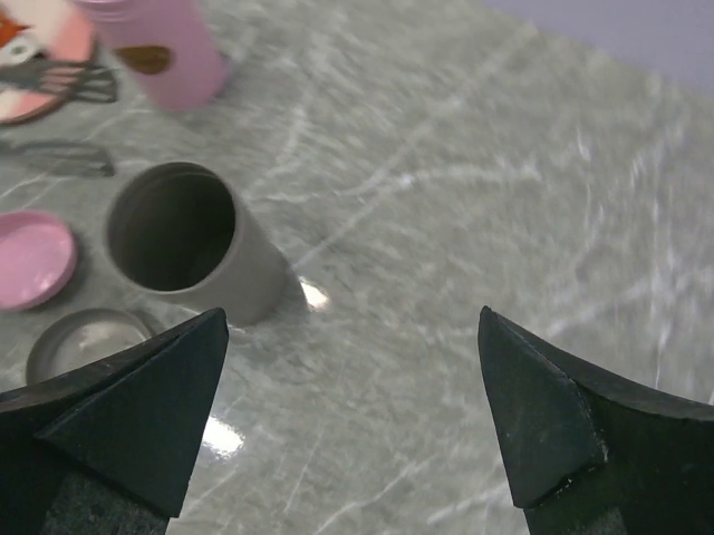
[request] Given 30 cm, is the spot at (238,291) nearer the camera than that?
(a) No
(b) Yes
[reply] a
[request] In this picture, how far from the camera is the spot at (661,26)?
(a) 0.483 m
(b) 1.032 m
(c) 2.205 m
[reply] a
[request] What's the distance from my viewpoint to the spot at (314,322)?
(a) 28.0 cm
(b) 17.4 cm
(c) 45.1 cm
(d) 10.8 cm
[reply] c
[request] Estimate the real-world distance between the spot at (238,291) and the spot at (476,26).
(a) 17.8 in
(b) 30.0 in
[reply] a
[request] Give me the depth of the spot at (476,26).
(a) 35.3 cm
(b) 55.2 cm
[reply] b
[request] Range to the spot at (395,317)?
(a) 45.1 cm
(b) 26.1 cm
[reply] a
